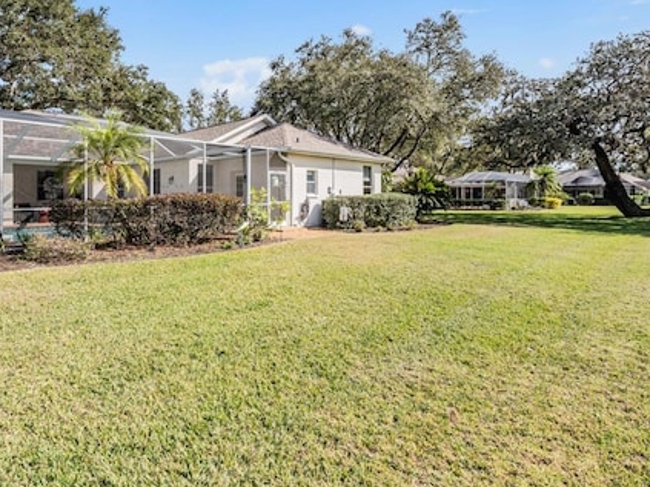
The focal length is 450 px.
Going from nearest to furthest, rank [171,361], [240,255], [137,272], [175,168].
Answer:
[171,361], [137,272], [240,255], [175,168]

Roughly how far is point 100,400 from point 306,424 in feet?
5.36

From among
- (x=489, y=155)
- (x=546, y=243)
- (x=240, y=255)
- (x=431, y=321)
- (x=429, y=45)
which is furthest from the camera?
(x=489, y=155)

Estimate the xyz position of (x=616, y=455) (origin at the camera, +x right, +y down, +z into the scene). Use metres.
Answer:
(1.84, 1.35, 3.21)

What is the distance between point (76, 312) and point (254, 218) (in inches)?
327

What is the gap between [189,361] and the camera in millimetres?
4227

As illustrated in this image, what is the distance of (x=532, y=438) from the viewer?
3342 millimetres

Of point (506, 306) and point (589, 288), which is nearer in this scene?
point (506, 306)

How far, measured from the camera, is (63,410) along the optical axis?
3251mm

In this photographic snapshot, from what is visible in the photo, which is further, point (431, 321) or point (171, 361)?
point (431, 321)

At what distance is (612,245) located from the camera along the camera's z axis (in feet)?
46.2

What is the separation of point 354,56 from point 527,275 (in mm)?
21206

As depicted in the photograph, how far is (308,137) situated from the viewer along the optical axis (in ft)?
66.3

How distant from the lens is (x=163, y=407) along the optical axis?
11.1ft

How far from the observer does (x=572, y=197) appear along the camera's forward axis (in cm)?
5477

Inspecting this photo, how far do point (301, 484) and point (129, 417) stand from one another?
4.64 feet

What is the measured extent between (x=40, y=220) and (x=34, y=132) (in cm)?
304

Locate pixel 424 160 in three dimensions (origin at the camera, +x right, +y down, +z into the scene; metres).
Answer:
(7.31, -6.30, 34.97)

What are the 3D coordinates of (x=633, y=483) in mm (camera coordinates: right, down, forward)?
(1769, 1386, 2932)

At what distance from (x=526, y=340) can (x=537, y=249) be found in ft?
25.8

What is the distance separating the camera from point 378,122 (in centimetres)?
2548

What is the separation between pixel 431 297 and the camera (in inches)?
271

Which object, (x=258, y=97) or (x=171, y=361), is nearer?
(x=171, y=361)
